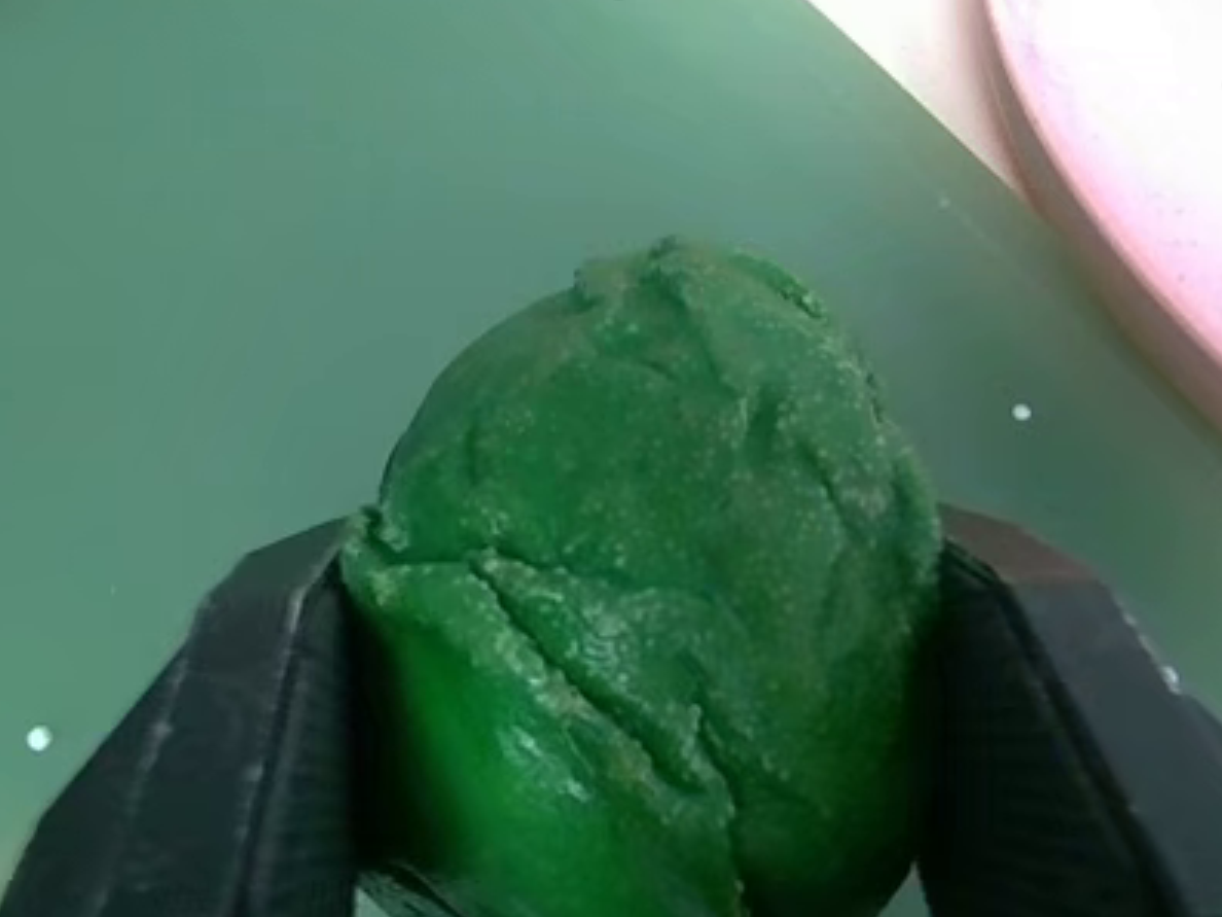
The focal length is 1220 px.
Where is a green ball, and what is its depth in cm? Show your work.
Pixel: (640, 566)
Edge pixels: (361, 613), (918, 655)
Size in pixels = sqrt((918 - 361)^2 + (655 - 613)^2) = 559 px
Actual size ≈ 3.6 cm
Distance = focal length * actual size / size in pixels = 1220 * 3.6 / 559 = 7.9 cm
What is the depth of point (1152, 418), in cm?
15.2
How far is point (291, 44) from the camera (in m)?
0.180
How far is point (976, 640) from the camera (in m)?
0.077
